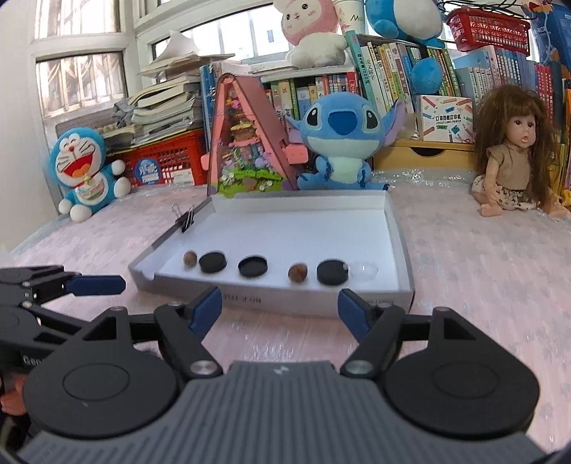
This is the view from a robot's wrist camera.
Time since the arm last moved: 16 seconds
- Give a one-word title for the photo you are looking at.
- Sorting
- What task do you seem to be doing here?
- I seem to be picking up or sorting small round objects in a shallow white tray.
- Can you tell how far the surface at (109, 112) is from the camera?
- Roughly 65.9 centimeters.
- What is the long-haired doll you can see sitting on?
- The white speckled table
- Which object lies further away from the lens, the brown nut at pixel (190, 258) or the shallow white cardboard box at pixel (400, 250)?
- The brown nut.
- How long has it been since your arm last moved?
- It has been 16 seconds since my arm last moved.
